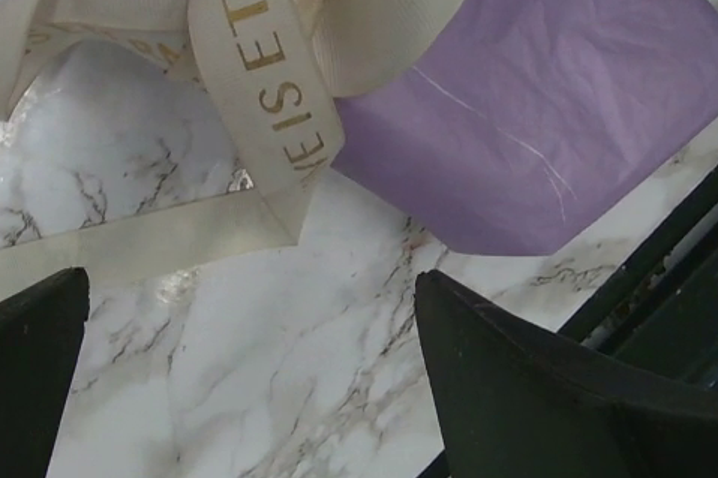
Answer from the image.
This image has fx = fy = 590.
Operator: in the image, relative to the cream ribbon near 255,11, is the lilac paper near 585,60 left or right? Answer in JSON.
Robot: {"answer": "right"}
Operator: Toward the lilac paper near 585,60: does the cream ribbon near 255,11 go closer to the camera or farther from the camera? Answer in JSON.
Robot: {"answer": "farther"}
